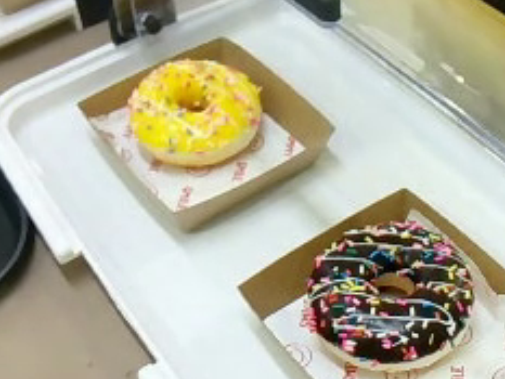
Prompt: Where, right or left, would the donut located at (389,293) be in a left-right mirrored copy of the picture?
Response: Left.

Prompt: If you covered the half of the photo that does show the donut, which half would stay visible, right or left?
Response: Left.

